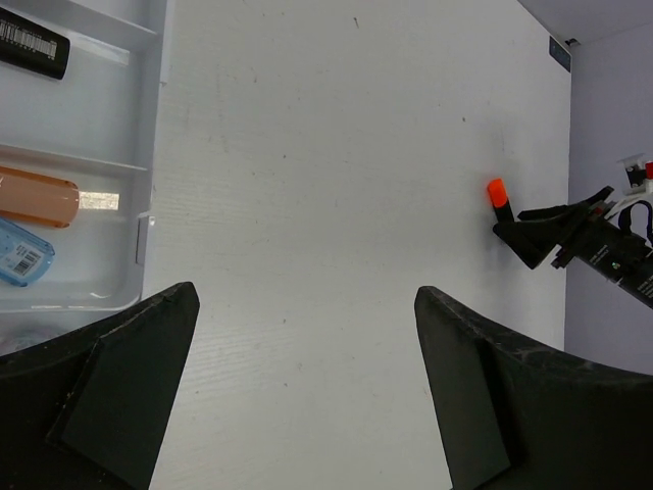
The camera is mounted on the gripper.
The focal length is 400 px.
Nearer to camera: point (74, 48), or point (325, 221)? Point (74, 48) and point (325, 221) differ in depth, and the closer of them is point (74, 48).
Please report the distance between the lens and point (317, 412). In camera coordinates, point (317, 412) has a depth of 366 mm.
Would you say point (512, 388) lies more than 60 mm from where the camera is? Yes
So how far away from us is point (482, 441) in this picture? The depth of point (482, 441) is 89 mm.
closest to cam between point (553, 214) and point (298, 63)? Of point (298, 63) and point (553, 214), the one nearer the lens is point (298, 63).
dist point (298, 63) to point (482, 441)? Straight-line distance, point (298, 63) to point (482, 441): 328 mm.
Could you tell me how far apart point (553, 214) and point (317, 412) really are? The Euclidean distance from point (553, 214) to point (317, 412) measures 431 mm.
